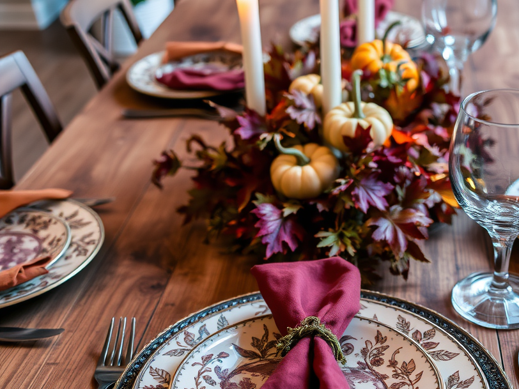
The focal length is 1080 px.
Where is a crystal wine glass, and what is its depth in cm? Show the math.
Pixel: (505, 193)
Opposite edges: (496, 327), (511, 90)
Apparent size = √((511 − 496)² + (327 − 90)²) = 237 px
Physical size ≈ 21.6 cm
Depth = focal length × physical size / apparent size = 1080 × 21.6 / 237 = 98.4 cm
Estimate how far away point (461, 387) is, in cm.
88.0
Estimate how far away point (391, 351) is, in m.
0.918
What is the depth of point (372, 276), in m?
1.062
